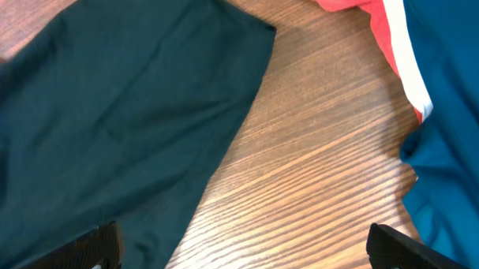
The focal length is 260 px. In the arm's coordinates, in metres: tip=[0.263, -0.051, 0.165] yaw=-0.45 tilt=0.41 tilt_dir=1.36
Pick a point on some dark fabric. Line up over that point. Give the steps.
Dark fabric: at (130, 83)
Spot straight below the gripper: (268, 169)
Offset right in the picture ≈ -0.156 m
Offset up in the picture ≈ 0.095 m
Picture right, in the arm's axes = (cos(yaw), sin(yaw)) = (cos(-0.45), sin(-0.45)) = (0.900, -0.435)
Picture up, in the arm's axes = (-sin(yaw), cos(yaw)) = (0.435, 0.900)
Move = offset right × picture right + offset up × picture up = -0.156 × (0.900, -0.435) + 0.095 × (0.435, 0.900) = (-0.099, 0.153) m
New position = tip + move = (0.263, -0.051) + (-0.099, 0.153) = (0.164, 0.102) m
Length of the move = √((-0.099)² + 0.153²) = 0.182 m
Lined up before the move (within 0.02 m)? 0.182 ≥ 0.02, so no
